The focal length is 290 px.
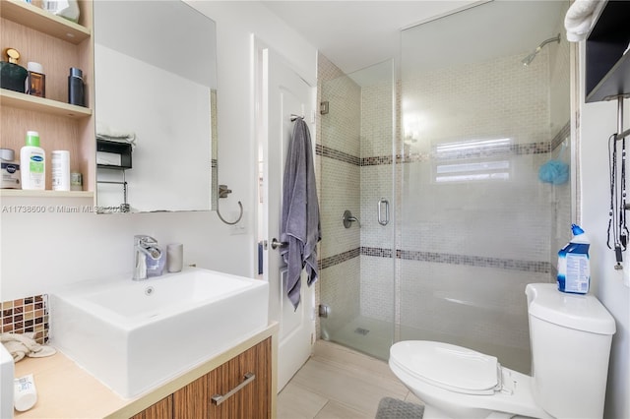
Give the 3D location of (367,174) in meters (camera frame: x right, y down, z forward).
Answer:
(0.48, -0.32, 2.69)

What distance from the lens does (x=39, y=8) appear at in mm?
872

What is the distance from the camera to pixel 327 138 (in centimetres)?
242

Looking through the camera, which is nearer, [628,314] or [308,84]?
[628,314]

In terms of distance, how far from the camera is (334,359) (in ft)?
7.30

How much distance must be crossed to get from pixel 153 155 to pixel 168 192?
6.1 inches

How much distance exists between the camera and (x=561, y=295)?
1.20 m

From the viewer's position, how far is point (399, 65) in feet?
7.68

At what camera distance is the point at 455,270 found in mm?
2219

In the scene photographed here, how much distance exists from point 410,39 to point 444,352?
6.80 ft

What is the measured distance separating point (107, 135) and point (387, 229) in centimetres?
209

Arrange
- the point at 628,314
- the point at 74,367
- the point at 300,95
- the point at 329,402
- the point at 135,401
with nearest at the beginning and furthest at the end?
1. the point at 135,401
2. the point at 74,367
3. the point at 628,314
4. the point at 329,402
5. the point at 300,95

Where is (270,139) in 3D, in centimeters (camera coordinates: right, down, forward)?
(-26, -41, 172)

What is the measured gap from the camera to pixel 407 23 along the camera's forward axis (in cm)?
203

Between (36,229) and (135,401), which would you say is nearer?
(135,401)

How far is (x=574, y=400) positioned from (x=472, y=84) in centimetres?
192

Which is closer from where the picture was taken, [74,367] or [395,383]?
[74,367]

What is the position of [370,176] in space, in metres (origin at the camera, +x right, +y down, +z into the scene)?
(0.51, -0.30, 2.67)

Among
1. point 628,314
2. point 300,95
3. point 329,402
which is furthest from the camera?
point 300,95

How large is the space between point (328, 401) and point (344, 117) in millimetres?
2112

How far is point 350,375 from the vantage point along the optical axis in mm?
2029

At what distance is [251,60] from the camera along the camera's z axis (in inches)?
65.7

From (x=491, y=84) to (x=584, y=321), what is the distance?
166 cm
